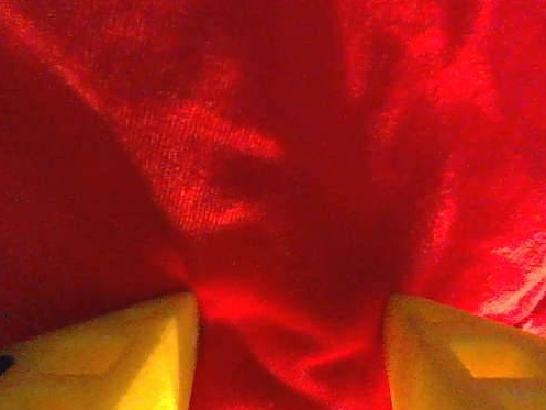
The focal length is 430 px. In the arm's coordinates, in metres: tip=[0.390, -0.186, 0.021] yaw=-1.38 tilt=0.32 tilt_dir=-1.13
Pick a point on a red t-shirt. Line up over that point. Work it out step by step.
Red t-shirt: pixel (296, 93)
Where the gripper would land: (290, 316)
Offset right in the picture ≈ 0.001 m
Offset up in the picture ≈ 0.049 m
Picture right, in the arm's axes = (cos(yaw), sin(yaw)) = (cos(-1.38), sin(-1.38)) = (0.190, -0.982)
Picture up, in the arm's axes = (-sin(yaw), cos(yaw)) = (0.982, 0.190)
Move = offset right × picture right + offset up × picture up = 0.001 × (0.190, -0.982) + 0.049 × (0.982, 0.190) = (0.048, 0.008) m
New position = tip + move = (0.390, -0.186) + (0.048, 0.008) = (0.438, -0.178) m
Distance to move = √(0.048² + 0.008²) = 0.049 m
Already lined up (within 0.02 m)? 0.049 ≥ 0.02, so no
